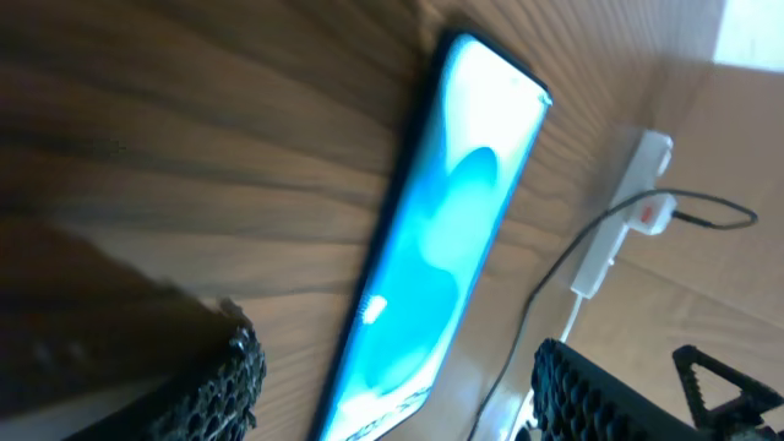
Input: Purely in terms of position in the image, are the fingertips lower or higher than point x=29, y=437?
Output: higher
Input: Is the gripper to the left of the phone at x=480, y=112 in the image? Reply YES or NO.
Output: YES
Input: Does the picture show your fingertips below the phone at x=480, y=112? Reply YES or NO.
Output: YES
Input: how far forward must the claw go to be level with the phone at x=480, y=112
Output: 0.055 m
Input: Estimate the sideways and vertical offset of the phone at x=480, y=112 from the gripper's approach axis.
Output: 0.027 m right and 0.048 m up
